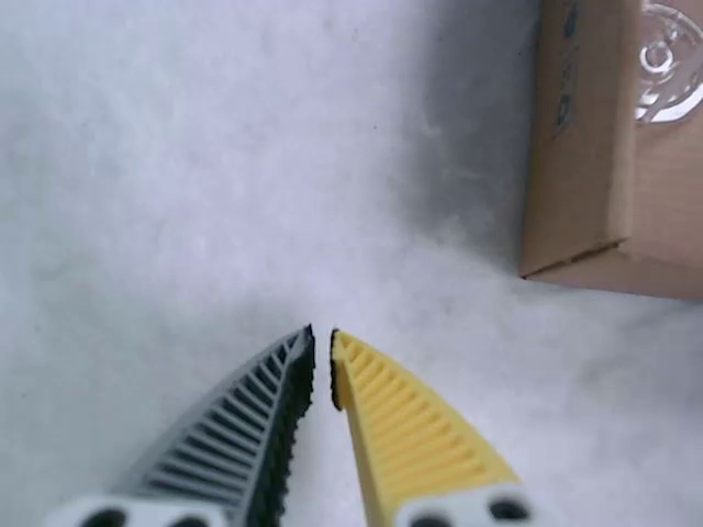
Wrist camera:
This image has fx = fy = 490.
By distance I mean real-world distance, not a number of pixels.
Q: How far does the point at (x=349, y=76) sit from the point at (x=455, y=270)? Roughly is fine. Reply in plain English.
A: It's about 7 centimetres.
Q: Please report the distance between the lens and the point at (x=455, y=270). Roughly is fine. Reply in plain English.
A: It's 14 centimetres away.
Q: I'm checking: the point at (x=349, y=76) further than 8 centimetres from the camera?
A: Yes
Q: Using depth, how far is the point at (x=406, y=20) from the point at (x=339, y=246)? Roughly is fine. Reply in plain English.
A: Around 7 centimetres.
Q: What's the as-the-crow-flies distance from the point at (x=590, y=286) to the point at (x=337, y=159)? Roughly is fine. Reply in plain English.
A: That's roughly 8 centimetres.
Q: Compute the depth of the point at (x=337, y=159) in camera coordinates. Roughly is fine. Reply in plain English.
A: 15 centimetres or so.
